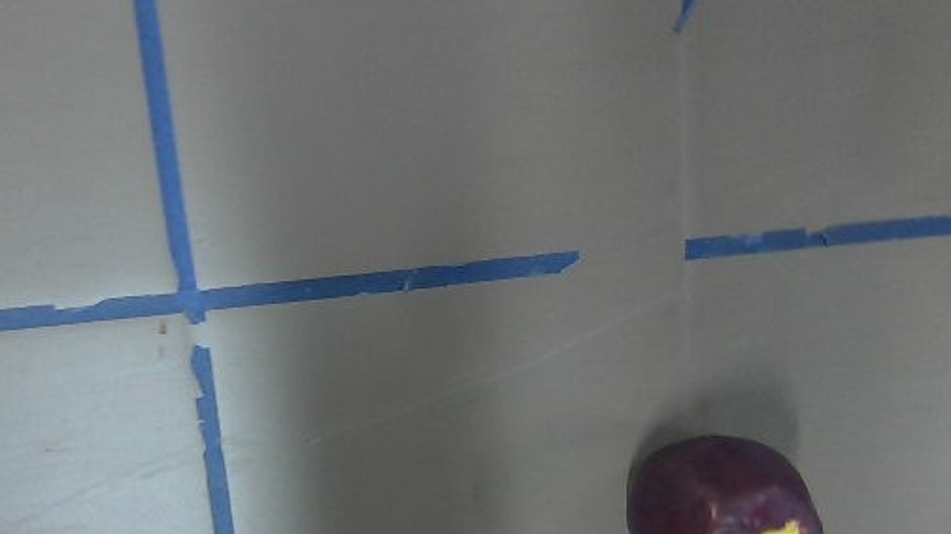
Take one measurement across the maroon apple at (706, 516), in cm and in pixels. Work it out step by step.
Physical size ≈ 8.2 cm
Edge pixels: (627, 516), (817, 516)
Apparent size = 817 - 627 = 190 px
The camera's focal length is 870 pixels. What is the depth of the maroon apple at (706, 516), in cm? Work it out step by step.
Distance = focal length · physical size / apparent size = 870 · 8.2 / 190 = 37.5 cm
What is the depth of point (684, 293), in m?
0.425
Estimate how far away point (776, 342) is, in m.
0.433
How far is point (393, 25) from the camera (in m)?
0.391
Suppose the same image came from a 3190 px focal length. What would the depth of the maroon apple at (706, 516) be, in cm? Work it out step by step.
Distance = focal length · physical size / apparent size = 3190 · 8.2 / 190 = 137.7 cm
